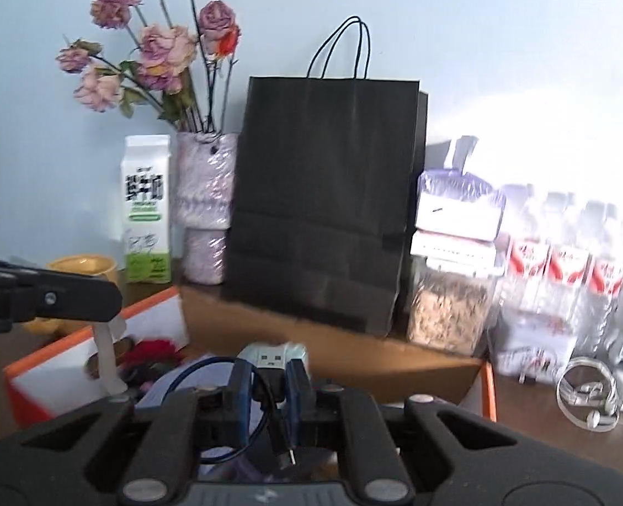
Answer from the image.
1. Does the point at (22, 177) or the point at (521, 341) sit farther from the camera?
the point at (22, 177)
2. The point at (521, 341) from the point at (199, 402), distance?
18.0 inches
3. Taking depth into account, what's the distance between the point at (22, 177) and the point at (131, 242)?
29.4 inches
